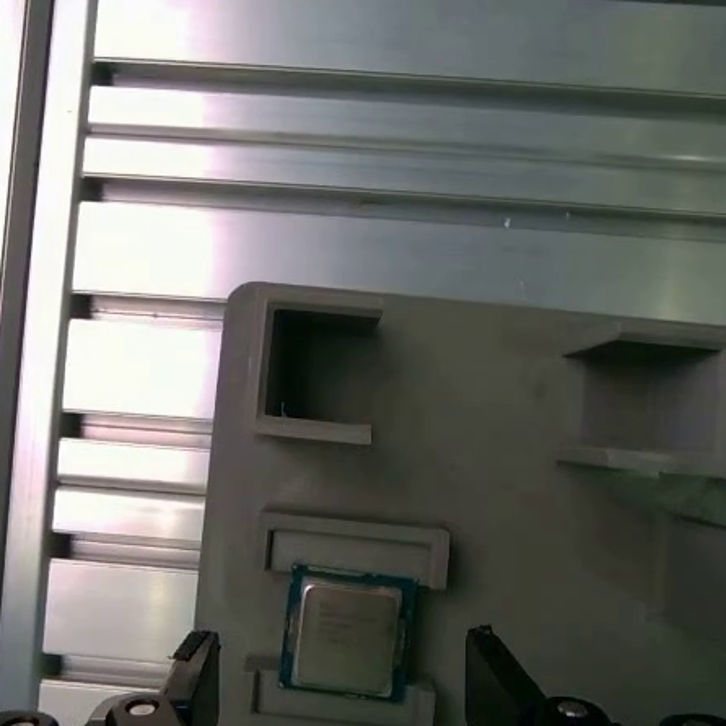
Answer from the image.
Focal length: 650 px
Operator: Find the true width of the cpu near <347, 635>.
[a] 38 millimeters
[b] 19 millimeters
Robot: a
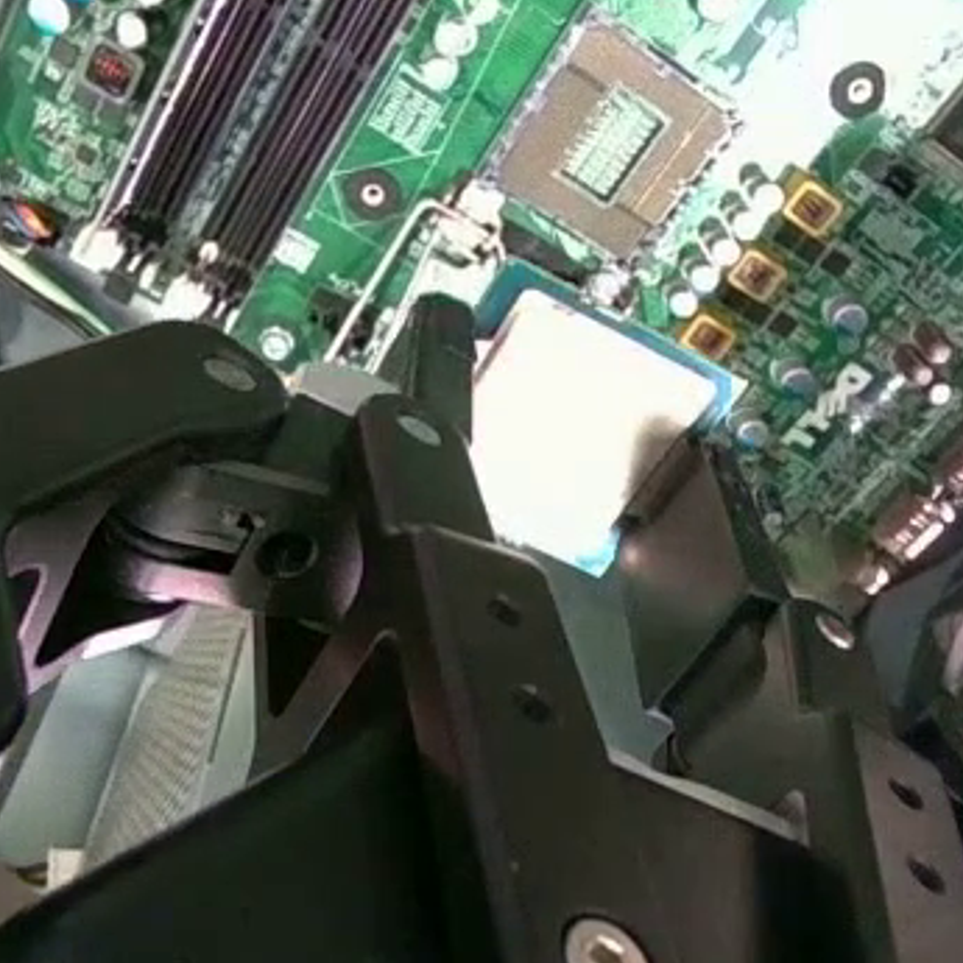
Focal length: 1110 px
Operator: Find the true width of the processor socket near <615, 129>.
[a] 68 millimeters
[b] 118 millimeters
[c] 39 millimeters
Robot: c
